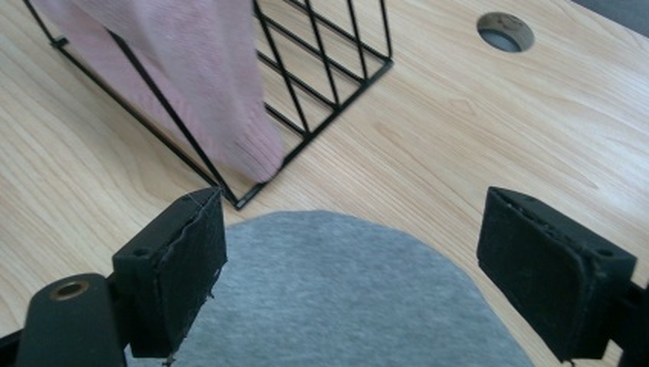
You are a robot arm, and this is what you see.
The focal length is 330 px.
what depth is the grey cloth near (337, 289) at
6.8 inches
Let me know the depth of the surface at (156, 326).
2.5 inches
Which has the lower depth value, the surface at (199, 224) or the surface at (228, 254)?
the surface at (199, 224)
